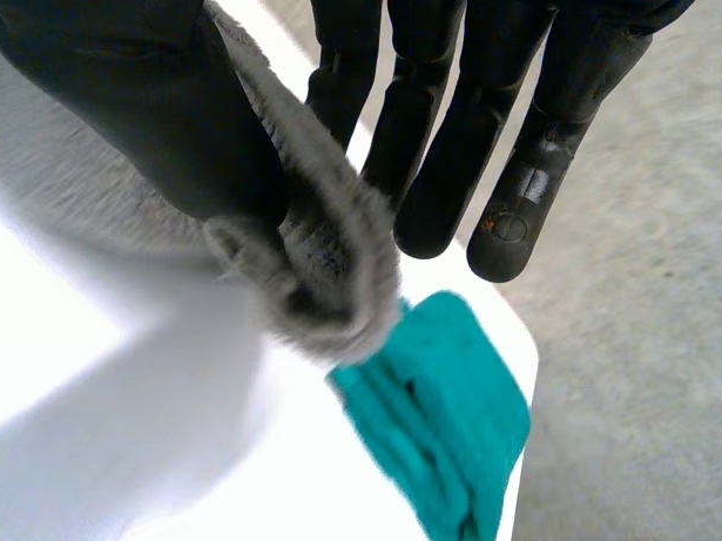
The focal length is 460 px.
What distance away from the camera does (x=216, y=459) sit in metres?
0.277

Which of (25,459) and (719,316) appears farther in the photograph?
(719,316)

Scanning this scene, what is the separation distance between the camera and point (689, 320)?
0.641m

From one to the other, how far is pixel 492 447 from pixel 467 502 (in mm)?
54

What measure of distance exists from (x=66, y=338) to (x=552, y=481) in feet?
2.765

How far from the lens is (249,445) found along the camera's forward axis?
0.297m

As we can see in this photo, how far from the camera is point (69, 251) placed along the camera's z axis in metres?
0.283

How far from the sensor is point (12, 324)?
0.240 metres

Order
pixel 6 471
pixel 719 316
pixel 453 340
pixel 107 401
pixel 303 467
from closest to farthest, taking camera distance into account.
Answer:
1. pixel 6 471
2. pixel 107 401
3. pixel 303 467
4. pixel 453 340
5. pixel 719 316

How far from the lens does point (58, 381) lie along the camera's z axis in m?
0.241

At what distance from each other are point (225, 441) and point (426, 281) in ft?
1.168

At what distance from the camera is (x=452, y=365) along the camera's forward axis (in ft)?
1.304

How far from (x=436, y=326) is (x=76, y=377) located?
28.3 centimetres

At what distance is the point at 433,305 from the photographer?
1.525ft

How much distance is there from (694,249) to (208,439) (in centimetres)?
63.8

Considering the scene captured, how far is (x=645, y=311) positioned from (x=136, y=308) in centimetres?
66.2

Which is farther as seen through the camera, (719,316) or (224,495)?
(719,316)

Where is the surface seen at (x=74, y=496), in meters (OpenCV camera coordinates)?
(-0.138, 0.109, 0.220)

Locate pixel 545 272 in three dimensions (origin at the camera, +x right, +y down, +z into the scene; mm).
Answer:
(278, 4, 700)

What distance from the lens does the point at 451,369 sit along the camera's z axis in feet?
1.281

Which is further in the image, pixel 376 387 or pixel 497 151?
pixel 497 151

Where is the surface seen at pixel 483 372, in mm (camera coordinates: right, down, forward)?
(117, 98, 444)

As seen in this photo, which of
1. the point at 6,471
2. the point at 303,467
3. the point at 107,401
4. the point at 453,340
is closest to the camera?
the point at 6,471
